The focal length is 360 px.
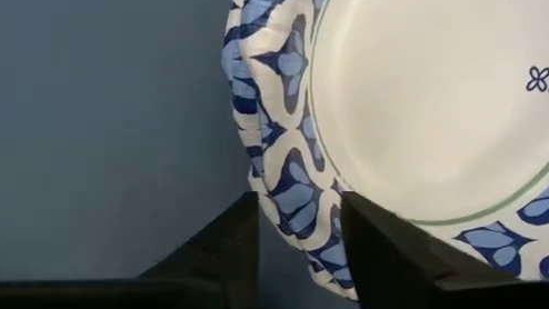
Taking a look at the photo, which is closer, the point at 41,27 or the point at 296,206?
the point at 296,206

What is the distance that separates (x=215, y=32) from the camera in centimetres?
15.2

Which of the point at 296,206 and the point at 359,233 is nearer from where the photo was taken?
the point at 359,233

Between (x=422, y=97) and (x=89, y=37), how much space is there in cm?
14.1

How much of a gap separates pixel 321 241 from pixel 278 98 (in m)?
0.049

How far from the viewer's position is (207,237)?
7.5cm

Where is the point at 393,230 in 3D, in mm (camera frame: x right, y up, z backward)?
(26, -16, -78)

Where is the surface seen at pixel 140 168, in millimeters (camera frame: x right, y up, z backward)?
(-62, -6, -165)

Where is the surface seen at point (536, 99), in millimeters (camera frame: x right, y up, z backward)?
(106, 22, -145)

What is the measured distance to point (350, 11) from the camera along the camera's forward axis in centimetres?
13.9

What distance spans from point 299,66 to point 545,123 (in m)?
0.106

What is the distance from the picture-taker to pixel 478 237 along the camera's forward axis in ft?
0.466

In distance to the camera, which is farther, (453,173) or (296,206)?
(453,173)

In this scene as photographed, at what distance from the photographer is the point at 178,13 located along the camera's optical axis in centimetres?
14.8

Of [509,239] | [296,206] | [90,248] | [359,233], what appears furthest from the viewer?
[90,248]

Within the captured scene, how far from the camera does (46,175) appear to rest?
6.33 inches

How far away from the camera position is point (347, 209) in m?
0.098

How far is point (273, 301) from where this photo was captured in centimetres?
19.2

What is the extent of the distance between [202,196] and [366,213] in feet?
0.332

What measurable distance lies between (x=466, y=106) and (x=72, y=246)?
19.0 centimetres

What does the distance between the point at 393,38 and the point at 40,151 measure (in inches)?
6.30

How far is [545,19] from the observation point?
0.139 metres

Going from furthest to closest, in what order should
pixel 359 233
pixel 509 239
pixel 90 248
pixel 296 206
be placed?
pixel 90 248
pixel 509 239
pixel 296 206
pixel 359 233
